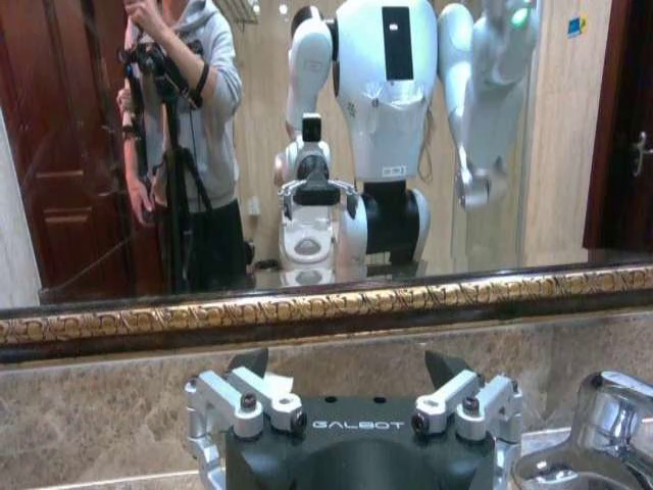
depth at pixel <361, 423>	0.12 meters.
pixel <124, 205> camera depth	1.55 meters.
camera proximity pixel <267, 87> vs pixel <236, 444>	Pixel <236, 444>.
Euclidean distance pixel <236, 444> to pixel <89, 152>	1.77 meters.
